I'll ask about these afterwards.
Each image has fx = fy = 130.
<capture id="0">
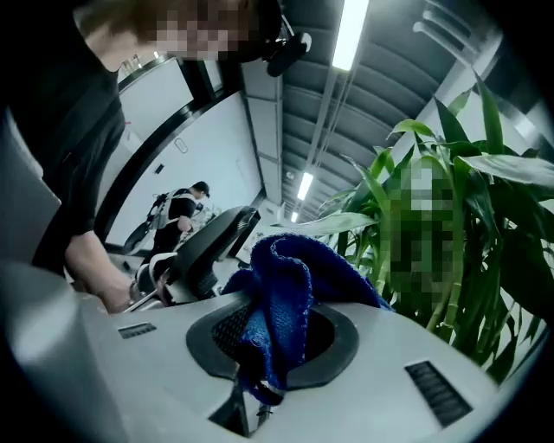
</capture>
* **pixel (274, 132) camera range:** 2.13 m
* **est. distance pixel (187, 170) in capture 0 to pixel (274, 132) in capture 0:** 1.69 m
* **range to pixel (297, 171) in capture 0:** 3.40 m
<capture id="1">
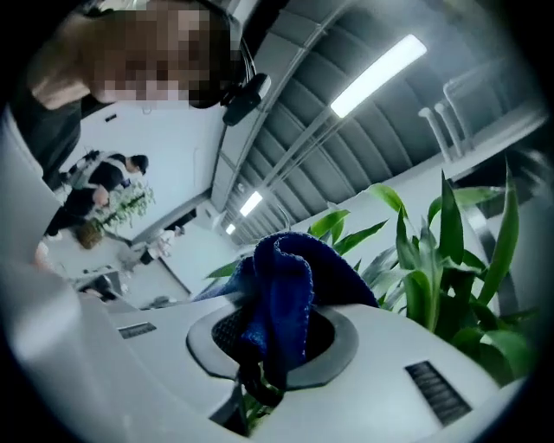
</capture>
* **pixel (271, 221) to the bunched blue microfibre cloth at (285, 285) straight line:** 3.64 m
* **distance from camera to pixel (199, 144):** 2.40 m
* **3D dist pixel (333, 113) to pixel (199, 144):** 2.66 m
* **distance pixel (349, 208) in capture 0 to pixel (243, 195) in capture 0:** 4.15 m
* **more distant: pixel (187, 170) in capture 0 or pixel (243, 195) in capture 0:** pixel (243, 195) in capture 0
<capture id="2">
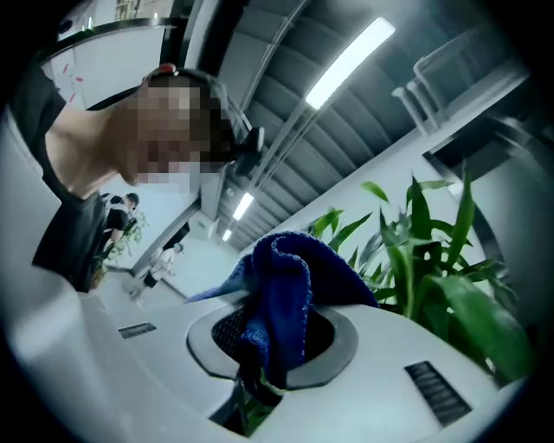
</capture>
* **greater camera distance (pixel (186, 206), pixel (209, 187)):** pixel (186, 206)
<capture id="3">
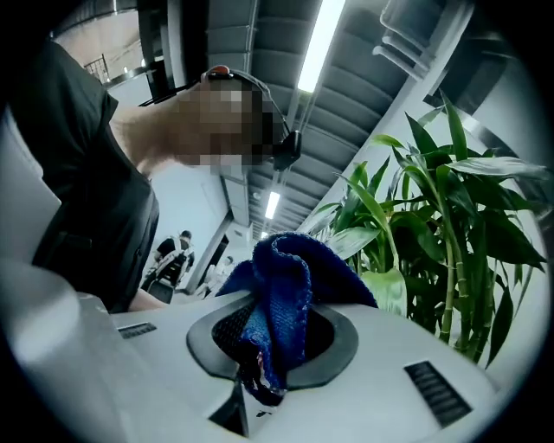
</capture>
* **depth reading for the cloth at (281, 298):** 0.08 m
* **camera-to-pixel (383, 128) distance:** 1.14 m
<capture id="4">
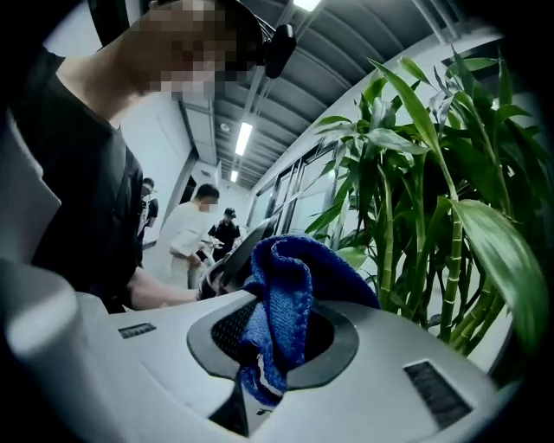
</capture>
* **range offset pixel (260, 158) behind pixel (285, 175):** 1.15 m
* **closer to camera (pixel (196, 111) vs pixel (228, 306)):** pixel (228, 306)
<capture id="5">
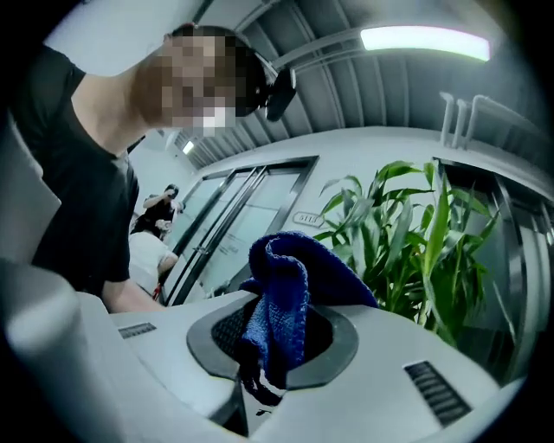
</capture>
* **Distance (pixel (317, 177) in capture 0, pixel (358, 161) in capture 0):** 1.21 m
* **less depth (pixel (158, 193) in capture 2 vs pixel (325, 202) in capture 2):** pixel (325, 202) in capture 2
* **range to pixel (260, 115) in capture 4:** 2.20 m
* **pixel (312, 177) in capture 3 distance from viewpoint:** 2.60 m
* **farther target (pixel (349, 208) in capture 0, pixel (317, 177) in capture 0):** pixel (317, 177) in capture 0
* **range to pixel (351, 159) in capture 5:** 1.17 m
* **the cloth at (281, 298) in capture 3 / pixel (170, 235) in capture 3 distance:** 3.19 m
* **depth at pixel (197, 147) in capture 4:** 3.26 m
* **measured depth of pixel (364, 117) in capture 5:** 1.30 m
